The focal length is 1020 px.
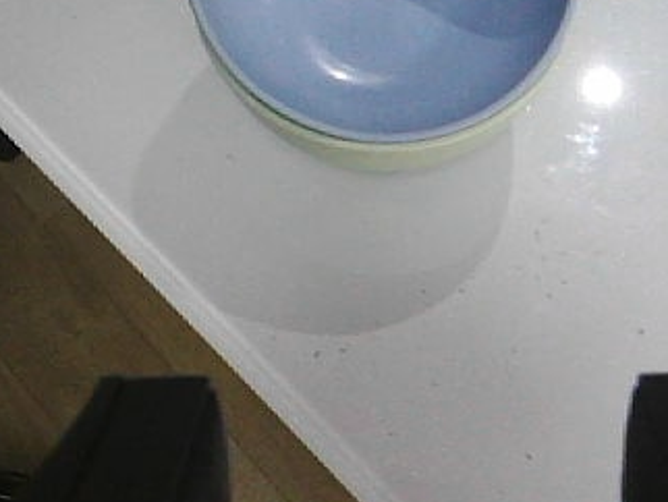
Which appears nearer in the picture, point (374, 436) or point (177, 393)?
point (177, 393)

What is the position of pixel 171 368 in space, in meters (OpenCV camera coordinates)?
(-0.165, 0.119, 1.072)

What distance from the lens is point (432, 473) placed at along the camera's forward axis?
1.140ft

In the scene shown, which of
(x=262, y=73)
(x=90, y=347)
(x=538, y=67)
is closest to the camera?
(x=538, y=67)

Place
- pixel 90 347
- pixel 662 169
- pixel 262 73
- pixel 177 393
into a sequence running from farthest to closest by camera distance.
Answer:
pixel 90 347 > pixel 662 169 > pixel 262 73 > pixel 177 393

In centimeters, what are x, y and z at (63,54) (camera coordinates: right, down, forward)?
(-10.7, -7.8, 41.1)

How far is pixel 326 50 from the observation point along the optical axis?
0.383m

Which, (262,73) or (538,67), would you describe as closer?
(538,67)

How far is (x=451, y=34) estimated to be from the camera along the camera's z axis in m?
0.383

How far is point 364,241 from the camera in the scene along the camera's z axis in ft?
1.241

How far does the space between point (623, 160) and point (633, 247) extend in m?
0.036

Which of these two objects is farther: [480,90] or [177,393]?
[480,90]

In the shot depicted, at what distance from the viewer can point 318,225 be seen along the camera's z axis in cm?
38.1

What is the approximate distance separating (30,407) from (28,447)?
0.039 meters

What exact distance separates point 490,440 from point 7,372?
2.696 feet

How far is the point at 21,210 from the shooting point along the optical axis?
44.85 inches

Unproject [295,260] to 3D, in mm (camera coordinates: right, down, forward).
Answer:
(-14, 3, 376)

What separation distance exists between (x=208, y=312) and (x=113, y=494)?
280 mm

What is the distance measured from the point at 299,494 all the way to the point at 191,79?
2.388ft

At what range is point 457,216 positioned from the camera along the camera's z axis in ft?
1.250

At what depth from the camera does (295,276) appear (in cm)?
37.4

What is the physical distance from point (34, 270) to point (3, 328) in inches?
2.64

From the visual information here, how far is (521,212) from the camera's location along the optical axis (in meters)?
0.381
